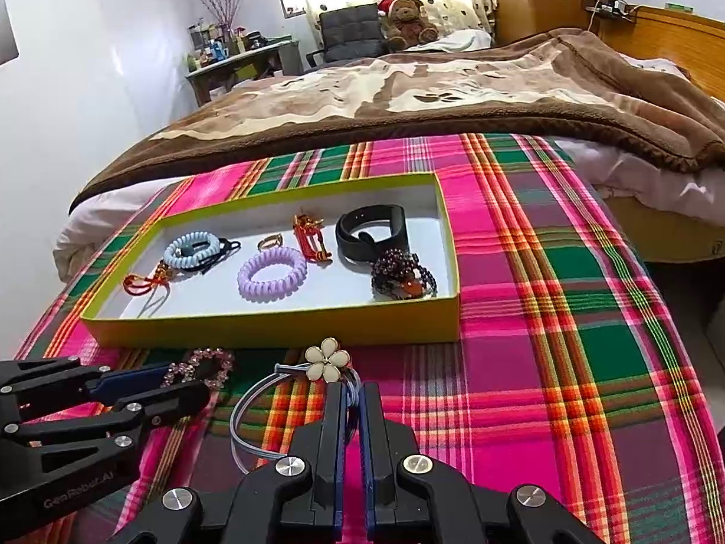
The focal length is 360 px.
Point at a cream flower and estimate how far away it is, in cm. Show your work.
Position in the image: (326, 358)
Edge pixels: (308, 361), (350, 358)
Apparent size = √((350 − 308)² + (361 − 358)²) = 42 px
Actual size ≈ 1.5 cm
Distance = focal length × actual size / apparent size = 360 × 1.5 / 42 = 12.9 cm
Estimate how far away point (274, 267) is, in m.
0.28
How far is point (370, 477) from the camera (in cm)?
7.8
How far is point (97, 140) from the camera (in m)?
1.37
